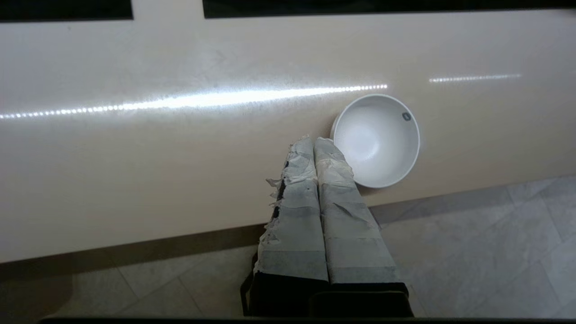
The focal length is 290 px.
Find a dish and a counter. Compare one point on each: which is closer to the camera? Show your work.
Dish: pixel (375, 139), depth ≈ 40.8 cm
Counter: pixel (134, 157), depth ≈ 36.7 cm
Compare the depths: 36.7 < 40.8
Closer to the camera: counter
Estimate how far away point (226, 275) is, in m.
1.293
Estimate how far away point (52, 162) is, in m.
0.349
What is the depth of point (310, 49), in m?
0.406
